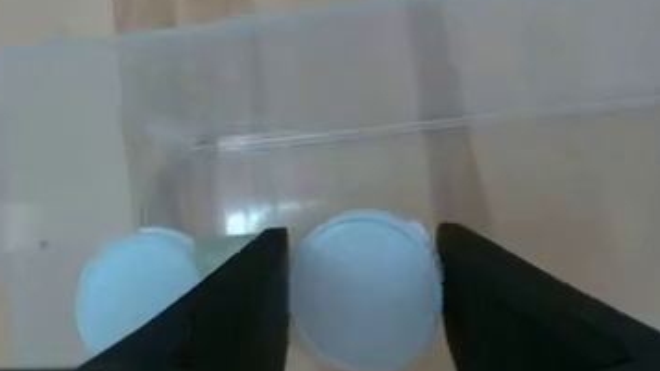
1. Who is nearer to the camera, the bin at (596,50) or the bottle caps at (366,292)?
bottle caps
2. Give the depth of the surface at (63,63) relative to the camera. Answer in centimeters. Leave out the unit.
18.7
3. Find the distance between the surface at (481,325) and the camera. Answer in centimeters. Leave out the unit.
8.6
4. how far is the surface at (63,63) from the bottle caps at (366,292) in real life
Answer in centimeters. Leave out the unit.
13.9
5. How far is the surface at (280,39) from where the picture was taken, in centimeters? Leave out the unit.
17.6
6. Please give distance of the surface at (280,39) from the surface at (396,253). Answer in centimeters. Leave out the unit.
9.7
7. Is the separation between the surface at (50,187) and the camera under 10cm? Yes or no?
No
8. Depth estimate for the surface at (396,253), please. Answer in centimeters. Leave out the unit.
10.0
